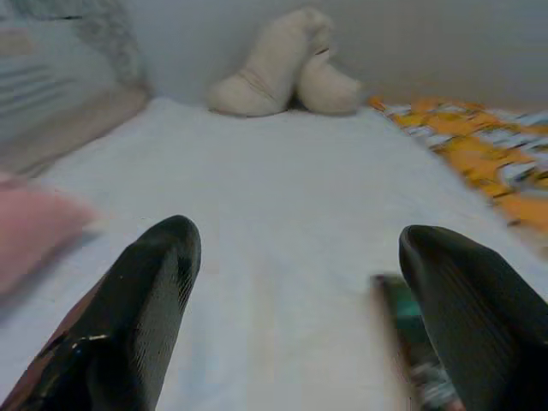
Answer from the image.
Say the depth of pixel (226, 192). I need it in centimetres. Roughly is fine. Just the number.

57

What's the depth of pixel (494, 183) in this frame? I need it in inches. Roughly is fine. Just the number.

24

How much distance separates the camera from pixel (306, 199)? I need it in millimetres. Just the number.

557

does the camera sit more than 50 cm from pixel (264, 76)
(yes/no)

yes

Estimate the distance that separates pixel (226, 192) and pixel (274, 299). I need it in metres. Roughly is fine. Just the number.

0.26

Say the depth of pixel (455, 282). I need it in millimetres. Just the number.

73

